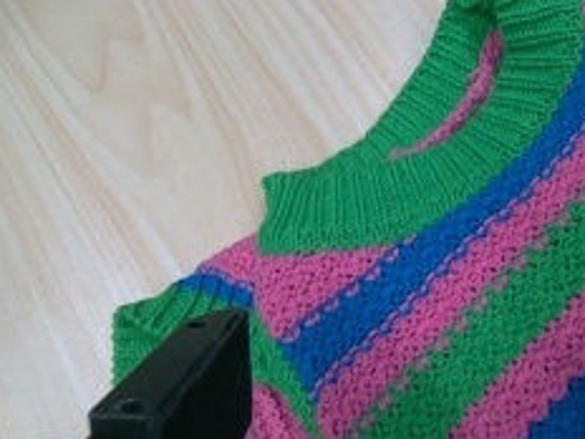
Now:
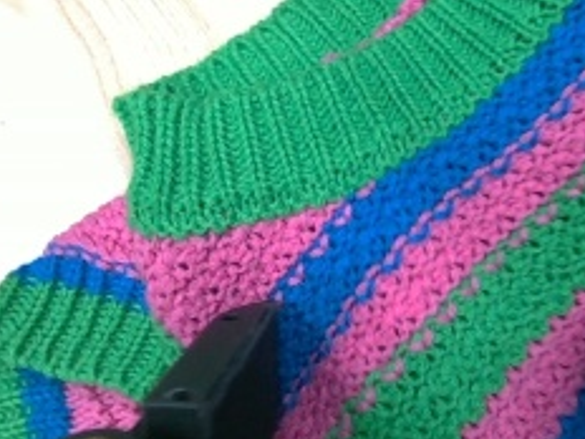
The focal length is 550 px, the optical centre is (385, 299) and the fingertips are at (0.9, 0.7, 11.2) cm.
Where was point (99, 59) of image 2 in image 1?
[236, 148]
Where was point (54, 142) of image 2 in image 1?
[202, 201]
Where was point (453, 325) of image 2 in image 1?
[465, 332]
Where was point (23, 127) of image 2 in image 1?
[184, 191]
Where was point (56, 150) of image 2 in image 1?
[204, 205]
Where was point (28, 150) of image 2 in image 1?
[186, 205]
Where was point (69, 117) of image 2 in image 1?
[213, 185]
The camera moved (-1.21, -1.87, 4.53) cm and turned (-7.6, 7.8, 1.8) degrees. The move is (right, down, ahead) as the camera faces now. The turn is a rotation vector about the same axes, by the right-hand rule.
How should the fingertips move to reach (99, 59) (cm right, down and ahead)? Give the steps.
Same point in image 1: (236, 148)
Lens distortion: small
Corrected for the turn = (236, 148) rotated by (7.6, -7.8, -1.8) degrees = (136, 63)
Parallax in x = 136 − 99 = 37 px
Pixels from centre = 136 − 385 = -249 px
Depth = (focal length × move right − pixels from centre × move ahead) / parallax = (550 × (-1.21) − (-249) × 4.53) / 37 = (-665.5 − (-1127.97)) / 37 = 462.47 / 37 = 12.5 cm
Right of the camera = (x − centre x) × depth / focal length = (99 − 385) × 12.5 / 550 = -6.5 cm
Down from the camera = (y − centre y) × depth / focal length = (59 − 299) × 12.5 / 550 = -5.5 cm
Offset = (right, down, depth) − fingertips = (-6.5, -5.5, 12.5) − (0.9, 0.7, 11.2) = (-7.4, -6.2, 1.3) cm
Between the fingers? no
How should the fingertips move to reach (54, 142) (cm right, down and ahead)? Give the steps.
Same point in image 1: (202, 201)
Lens distortion: small
Corrected for the turn = (202, 201) rotated by (7.6, -7.8, -1.8) degrees = (102, 123)
Parallax in x = 102 − 54 = 48 px
Pixels from centre = 102 − 385 = -283 px
Depth = (focal length × move right − pixels from centre × move ahead) / parallax = (550 × (-1.21) − (-283) × 4.53) / 48 = (-665.5 − (-1281.99)) / 48 = 616.49 / 48 = 12.8 cm
Right of the camera = (x − centre x) × depth / focal length = (54 − 385) × 12.8 / 550 = -7.7 cm
Down from the camera = (y − centre y) × depth / focal length = (142 − 299) × 12.8 / 550 = -3.7 cm
Offset = (right, down, depth) − fingertips = (-7.7, -3.7, 12.8) − (0.9, 0.7, 11.2) = (-8.6, -4.4, 1.6) cm
Between the fingers? no
